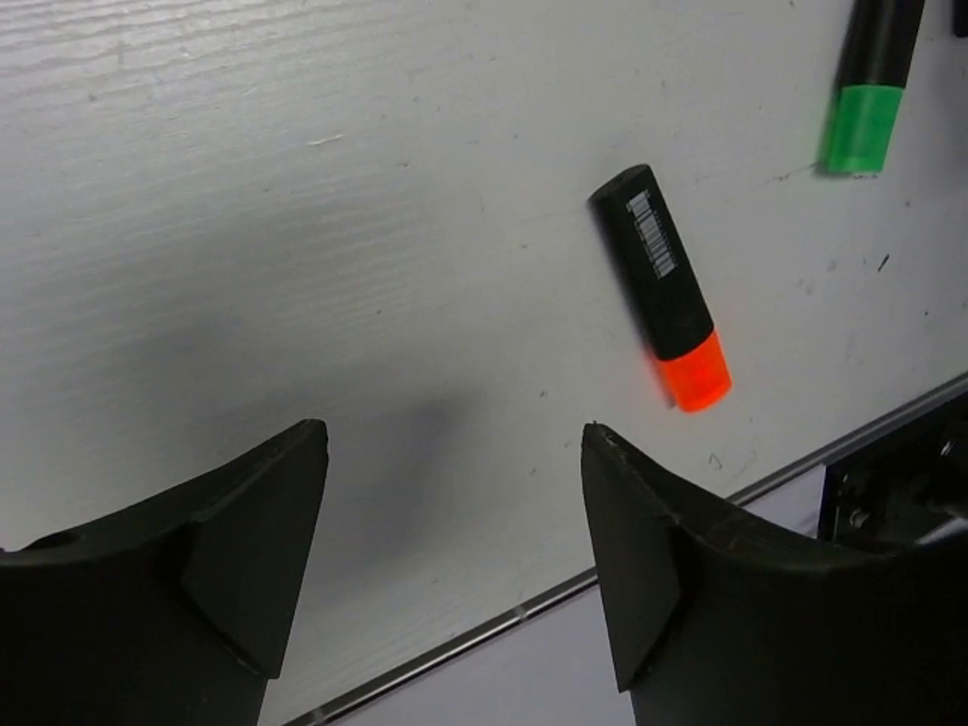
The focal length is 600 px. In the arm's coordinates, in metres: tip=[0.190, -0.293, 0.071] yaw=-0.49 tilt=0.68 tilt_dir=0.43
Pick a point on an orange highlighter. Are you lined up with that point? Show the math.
Orange highlighter: at (661, 288)
Where the gripper would land if lowered straight down: (379, 362)
Error right in the image ≈ 0.103 m
Error up in the image ≈ 0.019 m
Image right, in the arm's axes = (cos(yaw), sin(yaw)) = (cos(-0.49), sin(-0.49)) = (0.882, -0.471)
Image up, in the arm's axes = (-sin(yaw), cos(yaw)) = (0.471, 0.882)
Move = error right * image right + error up * image up = 0.103 * (0.882, -0.471) + 0.019 * (0.471, 0.882) = (0.100, -0.032) m
Target = tip + move = (0.190, -0.293) + (0.100, -0.032) = (0.290, -0.325) m
Length of the move = sqrt(0.100^2 + (-0.032)^2) = 0.105 m
Lined up (within 0.02 m)? 0.105 >= 0.02, so no
